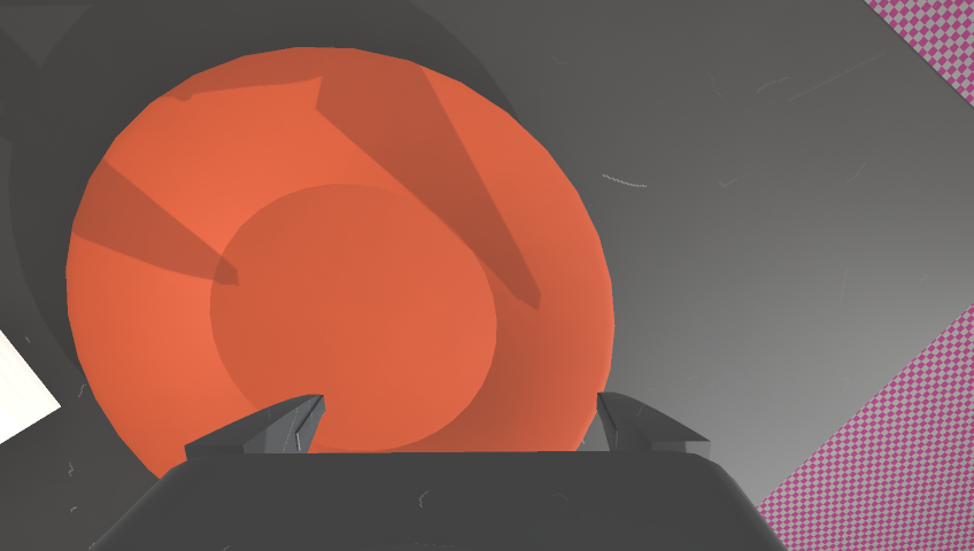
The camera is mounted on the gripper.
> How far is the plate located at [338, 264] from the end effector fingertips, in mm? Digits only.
66
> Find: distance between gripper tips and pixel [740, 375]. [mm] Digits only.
115
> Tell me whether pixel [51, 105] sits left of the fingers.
yes
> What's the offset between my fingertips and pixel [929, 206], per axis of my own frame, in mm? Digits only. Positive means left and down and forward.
-170, -63, 28
